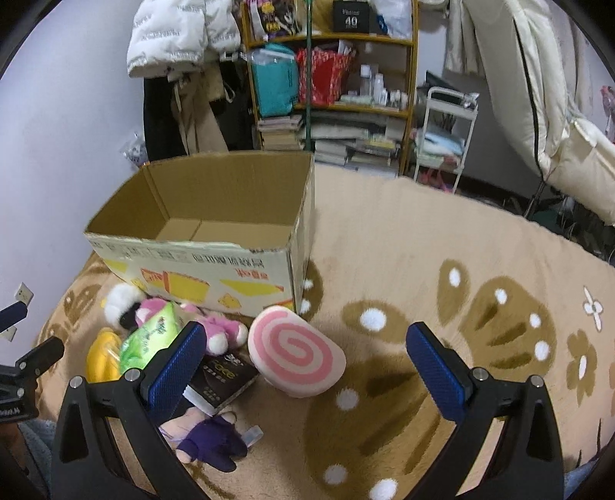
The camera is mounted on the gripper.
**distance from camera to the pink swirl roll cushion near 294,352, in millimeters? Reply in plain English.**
From the viewpoint of this photo, the pink swirl roll cushion near 294,352 is 164 millimeters away.

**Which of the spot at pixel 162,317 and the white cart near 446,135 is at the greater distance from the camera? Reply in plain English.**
Looking at the spot at pixel 162,317 and the white cart near 446,135, the one further back is the white cart near 446,135.

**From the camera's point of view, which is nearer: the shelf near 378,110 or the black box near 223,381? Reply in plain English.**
Comparing how far the shelf near 378,110 and the black box near 223,381 are from the camera, the nearer is the black box.

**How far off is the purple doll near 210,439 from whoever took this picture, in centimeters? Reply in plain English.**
The distance from the camera to the purple doll near 210,439 is 13.8 centimeters.

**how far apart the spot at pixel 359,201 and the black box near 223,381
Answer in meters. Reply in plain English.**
Taking depth into account, the spot at pixel 359,201 and the black box near 223,381 are 0.318 meters apart.

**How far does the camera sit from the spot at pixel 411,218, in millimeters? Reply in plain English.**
The spot at pixel 411,218 is at a depth of 338 millimeters.

